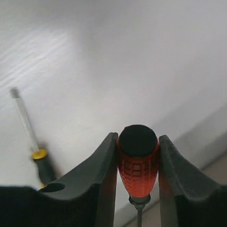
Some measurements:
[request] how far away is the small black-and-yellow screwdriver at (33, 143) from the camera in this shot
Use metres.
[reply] Roughly 0.273 metres from the viewpoint.
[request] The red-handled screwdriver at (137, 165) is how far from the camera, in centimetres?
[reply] Approximately 12.3 centimetres.
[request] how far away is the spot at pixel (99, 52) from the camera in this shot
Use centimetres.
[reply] That's 23.5 centimetres.
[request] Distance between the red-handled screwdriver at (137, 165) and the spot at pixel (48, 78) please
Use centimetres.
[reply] They're about 14.5 centimetres apart.
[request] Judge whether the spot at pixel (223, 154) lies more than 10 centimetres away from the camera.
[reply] yep
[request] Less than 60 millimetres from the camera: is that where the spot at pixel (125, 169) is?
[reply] nope
